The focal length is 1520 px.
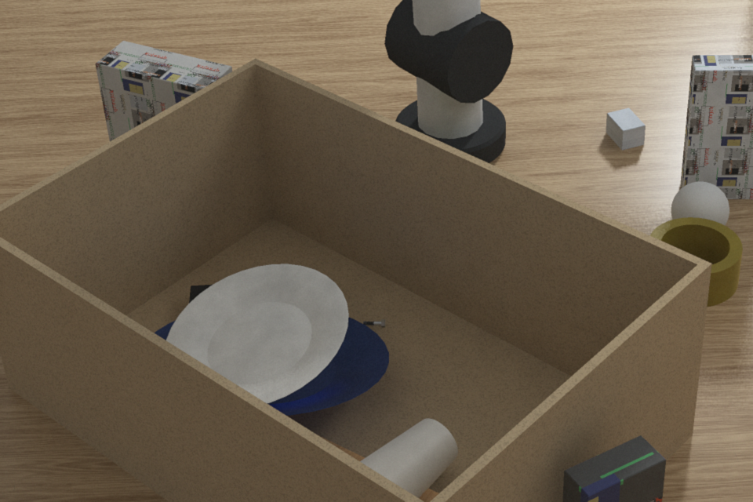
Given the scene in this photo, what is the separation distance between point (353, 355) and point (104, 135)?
0.61 meters

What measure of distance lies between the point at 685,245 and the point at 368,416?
0.44m

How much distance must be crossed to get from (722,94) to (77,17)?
101.1 centimetres

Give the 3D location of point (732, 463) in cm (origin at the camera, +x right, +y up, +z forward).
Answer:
(35.1, -20.9, 149.8)

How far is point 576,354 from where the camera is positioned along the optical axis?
5.183ft

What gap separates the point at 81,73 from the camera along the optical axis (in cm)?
214.8

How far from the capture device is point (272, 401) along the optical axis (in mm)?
1452

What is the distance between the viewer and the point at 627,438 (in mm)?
1406

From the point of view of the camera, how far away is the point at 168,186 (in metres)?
1.69

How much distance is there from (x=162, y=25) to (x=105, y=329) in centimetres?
94.0

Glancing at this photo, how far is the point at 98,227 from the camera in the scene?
1629 millimetres

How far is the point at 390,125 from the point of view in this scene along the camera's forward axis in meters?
1.60

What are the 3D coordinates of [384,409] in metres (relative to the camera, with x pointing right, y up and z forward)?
(0.009, -0.164, 1.578)

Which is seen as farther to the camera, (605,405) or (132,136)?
(132,136)

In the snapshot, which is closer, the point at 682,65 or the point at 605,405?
the point at 605,405

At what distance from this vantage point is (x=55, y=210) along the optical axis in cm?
157.1

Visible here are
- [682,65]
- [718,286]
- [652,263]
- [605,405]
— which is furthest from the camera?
[682,65]
